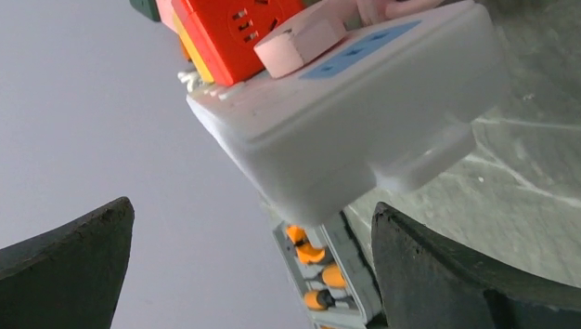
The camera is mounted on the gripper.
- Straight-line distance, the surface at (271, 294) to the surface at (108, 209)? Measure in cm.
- 53.7 centimeters
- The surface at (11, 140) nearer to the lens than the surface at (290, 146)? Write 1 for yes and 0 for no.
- 0
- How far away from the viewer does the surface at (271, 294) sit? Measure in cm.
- 62.7 centimeters
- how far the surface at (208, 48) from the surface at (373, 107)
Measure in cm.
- 13.5 centimeters
